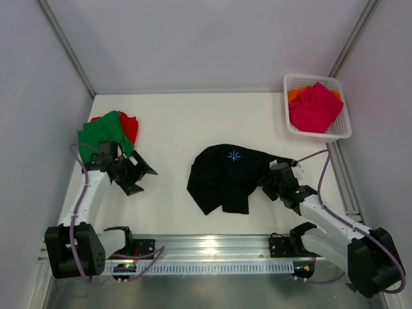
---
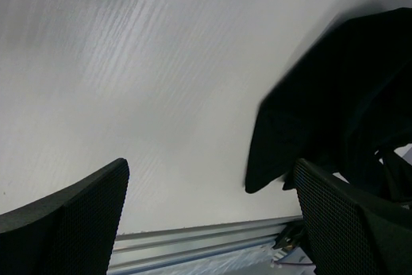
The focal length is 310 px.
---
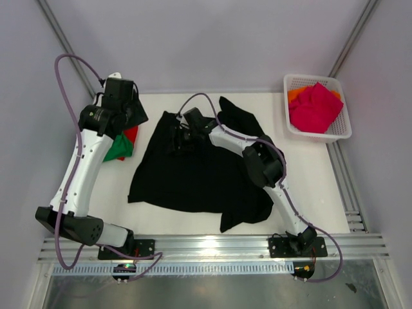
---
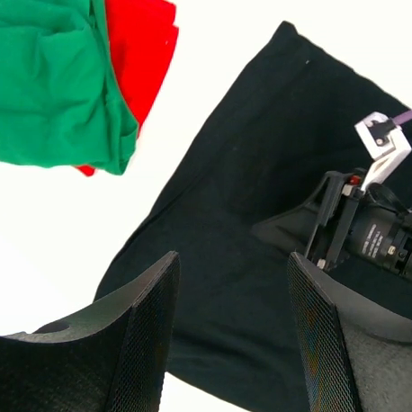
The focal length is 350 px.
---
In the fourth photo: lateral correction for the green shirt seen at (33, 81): left 20 centimeters
